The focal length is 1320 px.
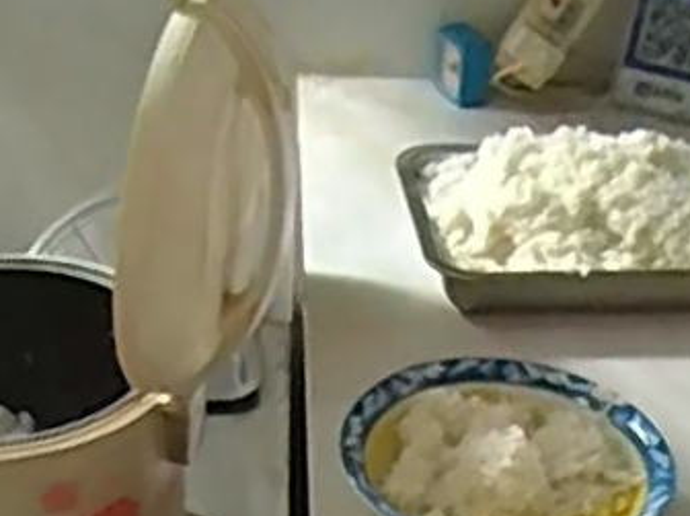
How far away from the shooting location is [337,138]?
3.850 ft

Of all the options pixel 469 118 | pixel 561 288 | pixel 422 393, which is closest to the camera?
pixel 422 393

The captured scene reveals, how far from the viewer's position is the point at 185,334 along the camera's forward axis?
0.753 meters

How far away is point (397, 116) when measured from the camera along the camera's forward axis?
3.922 feet

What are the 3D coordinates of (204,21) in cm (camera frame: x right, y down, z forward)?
(-7.5, -12.5, 71.7)

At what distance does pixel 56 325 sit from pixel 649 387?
441 millimetres

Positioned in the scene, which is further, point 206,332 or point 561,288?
point 561,288

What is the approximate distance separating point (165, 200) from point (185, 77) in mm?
66

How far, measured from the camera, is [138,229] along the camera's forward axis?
684 millimetres

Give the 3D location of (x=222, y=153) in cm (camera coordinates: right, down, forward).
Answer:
(-6.9, -5.9, 75.3)

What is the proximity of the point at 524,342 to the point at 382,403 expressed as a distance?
20.5cm

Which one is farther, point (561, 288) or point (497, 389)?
point (561, 288)

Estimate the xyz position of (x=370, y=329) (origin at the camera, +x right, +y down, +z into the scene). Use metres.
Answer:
(0.018, 0.050, 0.908)

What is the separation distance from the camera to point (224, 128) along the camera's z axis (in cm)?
74.7

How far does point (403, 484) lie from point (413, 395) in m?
0.068

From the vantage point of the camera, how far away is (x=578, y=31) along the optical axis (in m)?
1.189

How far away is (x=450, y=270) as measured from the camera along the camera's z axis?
2.875 ft

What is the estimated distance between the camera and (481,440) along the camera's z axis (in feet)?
2.205

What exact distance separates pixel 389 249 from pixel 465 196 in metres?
0.095

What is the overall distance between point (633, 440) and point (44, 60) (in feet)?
2.899

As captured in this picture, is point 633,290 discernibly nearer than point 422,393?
No

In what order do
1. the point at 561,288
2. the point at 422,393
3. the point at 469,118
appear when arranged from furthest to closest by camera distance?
the point at 469,118 > the point at 561,288 > the point at 422,393

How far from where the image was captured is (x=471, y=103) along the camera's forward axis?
1217 mm
